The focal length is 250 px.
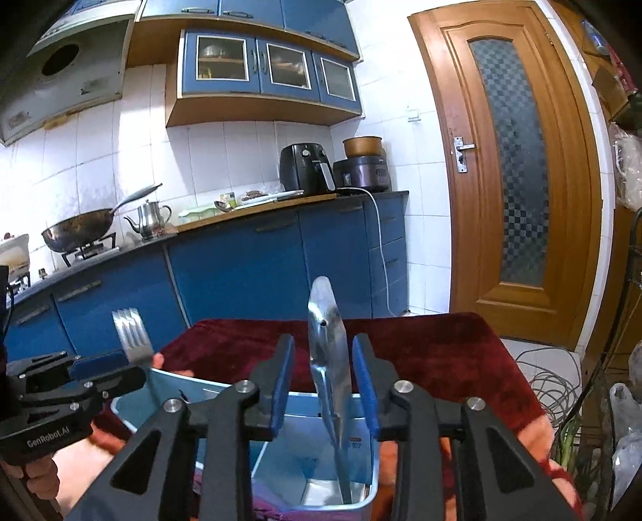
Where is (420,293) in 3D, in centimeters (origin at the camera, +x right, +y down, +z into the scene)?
(62.2, 9.5, 146.2)

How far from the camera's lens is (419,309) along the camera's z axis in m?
1.506

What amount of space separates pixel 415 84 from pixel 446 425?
151.9 centimetres

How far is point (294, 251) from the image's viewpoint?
86.3 cm

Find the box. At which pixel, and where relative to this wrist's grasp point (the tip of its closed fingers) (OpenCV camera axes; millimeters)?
(281, 473), offset (-29, 96, -2)

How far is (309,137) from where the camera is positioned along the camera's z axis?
4.583 ft

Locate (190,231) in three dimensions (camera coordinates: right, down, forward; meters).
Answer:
(-0.362, -0.130, 0.602)

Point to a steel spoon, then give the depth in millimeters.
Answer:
(327, 344), 115 millimeters

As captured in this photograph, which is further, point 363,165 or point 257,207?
point 363,165

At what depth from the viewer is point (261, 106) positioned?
940mm

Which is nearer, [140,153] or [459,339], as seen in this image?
[459,339]

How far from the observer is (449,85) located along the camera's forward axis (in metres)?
0.793

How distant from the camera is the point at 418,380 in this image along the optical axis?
0.835 feet

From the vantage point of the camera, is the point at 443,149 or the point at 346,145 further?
the point at 346,145

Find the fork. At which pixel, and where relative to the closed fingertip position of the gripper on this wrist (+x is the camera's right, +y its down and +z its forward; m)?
(132, 334), offset (-0.156, 0.009, 0.024)

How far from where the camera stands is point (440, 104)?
0.882 metres

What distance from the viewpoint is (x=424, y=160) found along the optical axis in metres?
1.150

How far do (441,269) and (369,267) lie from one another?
0.477 m

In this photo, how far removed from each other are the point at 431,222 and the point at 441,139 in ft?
1.546

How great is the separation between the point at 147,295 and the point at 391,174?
1.355 metres
